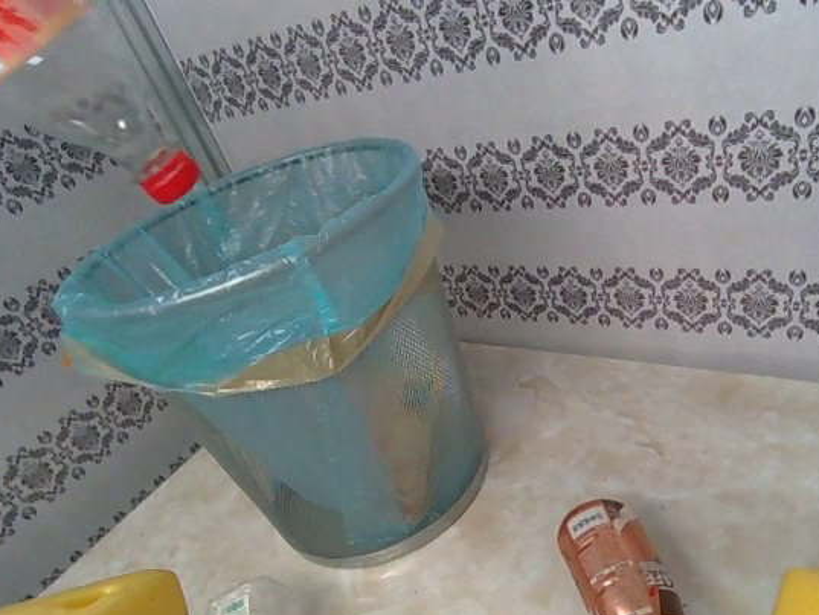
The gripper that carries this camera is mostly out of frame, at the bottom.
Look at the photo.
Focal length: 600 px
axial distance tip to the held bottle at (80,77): 0.19 m
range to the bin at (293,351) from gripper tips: 0.29 m
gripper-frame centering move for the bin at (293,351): 0.11 m left and 0.07 m down
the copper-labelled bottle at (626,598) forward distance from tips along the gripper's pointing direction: 0.20 m
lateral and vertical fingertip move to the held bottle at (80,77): 0.15 m left and 0.08 m up
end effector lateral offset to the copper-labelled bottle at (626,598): 0.09 m right
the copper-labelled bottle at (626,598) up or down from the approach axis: down
